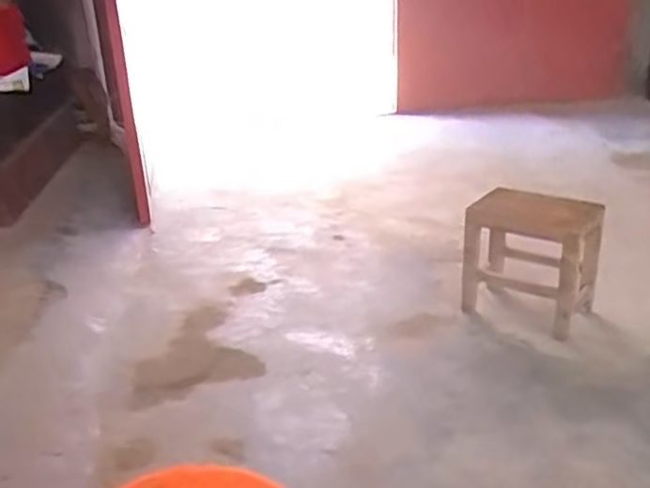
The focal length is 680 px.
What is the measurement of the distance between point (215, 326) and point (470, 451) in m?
0.806

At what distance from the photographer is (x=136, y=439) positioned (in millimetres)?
1389

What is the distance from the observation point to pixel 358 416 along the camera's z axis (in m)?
1.399

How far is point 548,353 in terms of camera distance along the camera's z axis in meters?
1.552

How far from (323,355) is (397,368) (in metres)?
0.182

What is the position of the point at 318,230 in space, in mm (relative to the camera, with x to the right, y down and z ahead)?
(-21, -47, 2345)

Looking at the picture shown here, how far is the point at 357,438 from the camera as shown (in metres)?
1.340

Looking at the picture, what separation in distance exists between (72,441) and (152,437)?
15.5 centimetres

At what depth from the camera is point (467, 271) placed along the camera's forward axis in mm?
1718

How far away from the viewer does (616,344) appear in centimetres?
156.7

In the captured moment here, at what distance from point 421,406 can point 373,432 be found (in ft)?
0.416

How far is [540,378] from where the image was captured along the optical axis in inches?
57.44

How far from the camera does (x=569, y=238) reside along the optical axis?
150.0cm

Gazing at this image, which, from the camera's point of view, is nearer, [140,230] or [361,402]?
[361,402]

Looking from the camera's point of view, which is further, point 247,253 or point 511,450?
point 247,253

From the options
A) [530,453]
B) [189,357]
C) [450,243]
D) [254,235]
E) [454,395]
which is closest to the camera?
[530,453]

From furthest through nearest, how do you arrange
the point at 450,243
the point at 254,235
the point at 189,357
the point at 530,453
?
the point at 254,235 → the point at 450,243 → the point at 189,357 → the point at 530,453

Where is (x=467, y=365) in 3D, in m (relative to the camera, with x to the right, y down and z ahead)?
(0.319, 0.273, 1.523)

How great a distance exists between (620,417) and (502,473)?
1.000 feet

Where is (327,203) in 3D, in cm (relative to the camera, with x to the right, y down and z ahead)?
(0.9, -15.2, 252.1)

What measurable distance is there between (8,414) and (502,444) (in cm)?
104.7

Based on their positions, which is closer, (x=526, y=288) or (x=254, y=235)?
(x=526, y=288)

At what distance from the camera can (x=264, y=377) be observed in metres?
1.525
